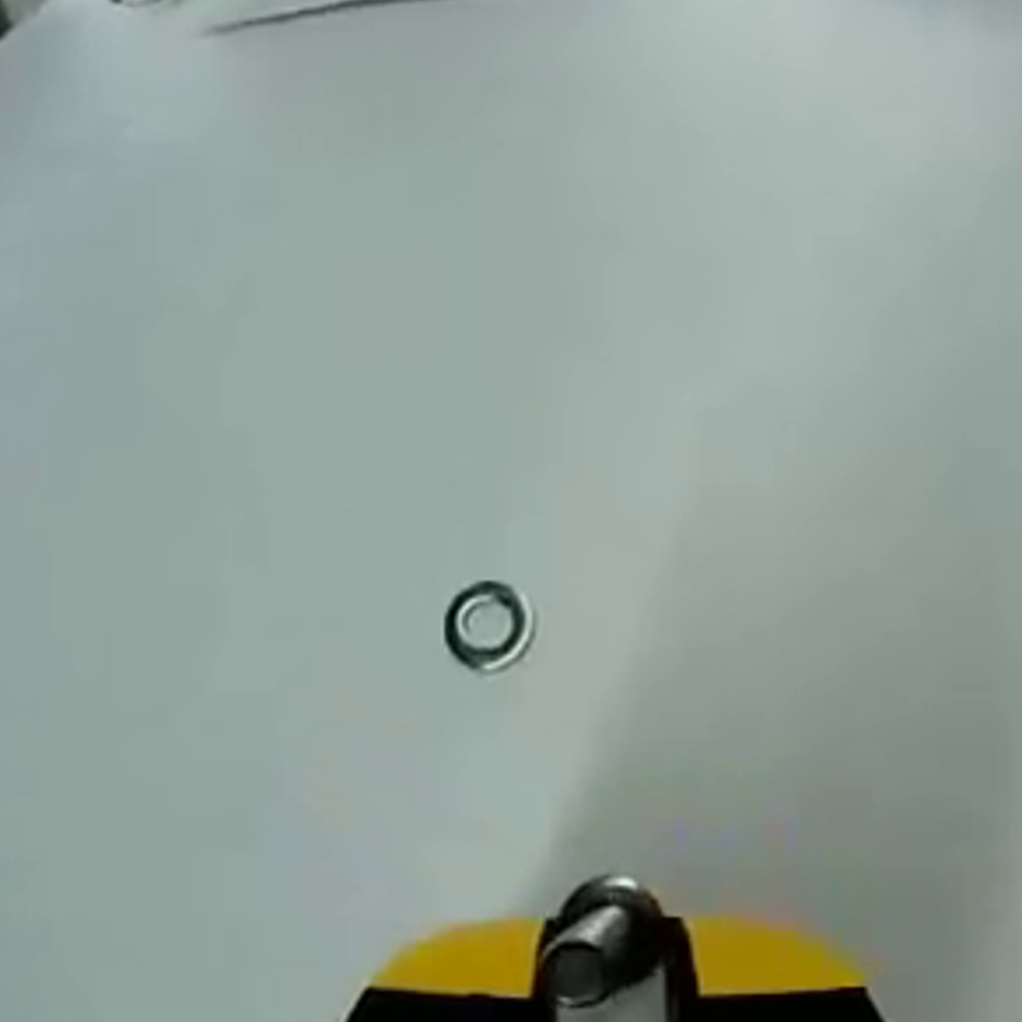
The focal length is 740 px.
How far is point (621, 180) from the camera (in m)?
0.205
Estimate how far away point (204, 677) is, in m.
0.161
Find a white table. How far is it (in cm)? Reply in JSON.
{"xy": [838, 372], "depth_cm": 17.4}
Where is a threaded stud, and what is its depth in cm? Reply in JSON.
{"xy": [600, 943], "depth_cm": 11.8}
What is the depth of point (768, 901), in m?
0.134
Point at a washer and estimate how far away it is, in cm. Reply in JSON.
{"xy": [488, 624], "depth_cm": 15.9}
